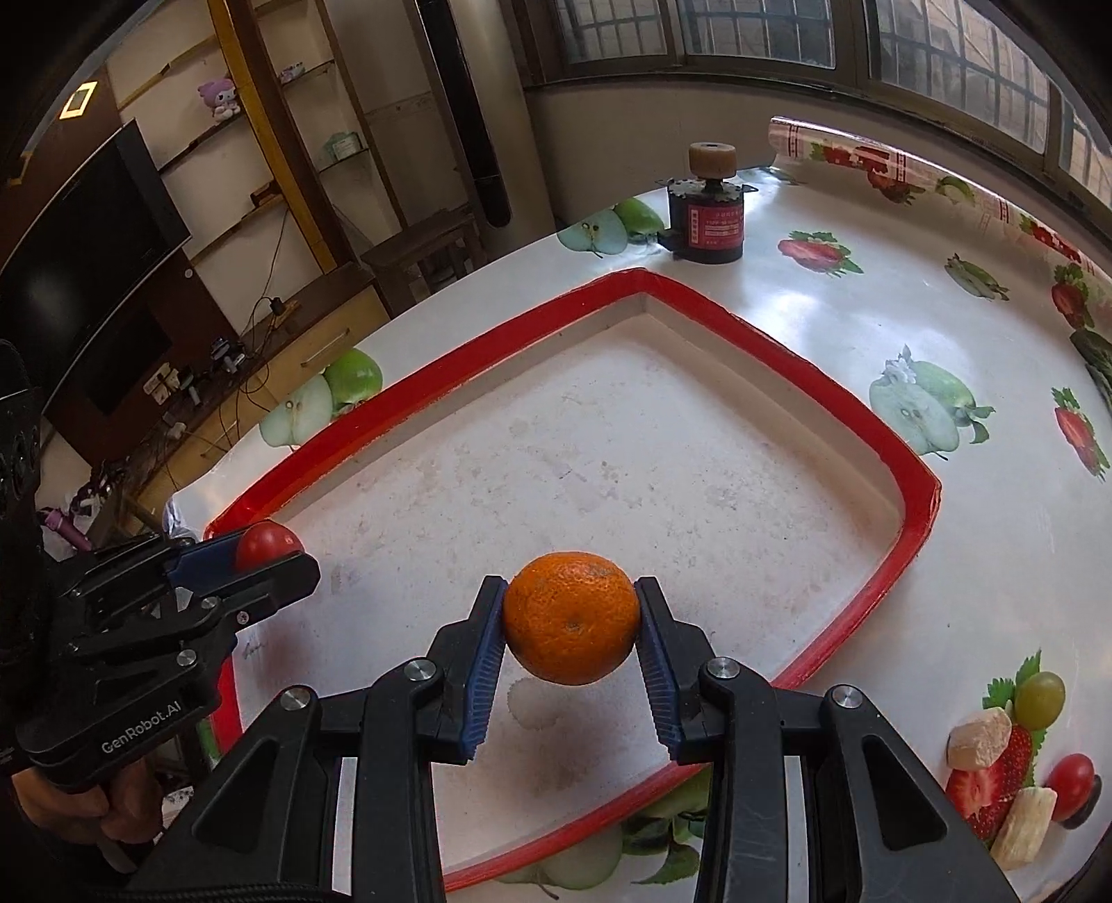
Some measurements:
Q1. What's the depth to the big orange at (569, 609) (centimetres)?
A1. 9.6 cm

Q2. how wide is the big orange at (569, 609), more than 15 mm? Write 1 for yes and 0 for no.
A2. 1

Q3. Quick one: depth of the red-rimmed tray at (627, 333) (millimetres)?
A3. 237 mm

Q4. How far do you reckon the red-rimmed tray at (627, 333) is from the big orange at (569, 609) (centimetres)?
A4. 18.5 cm

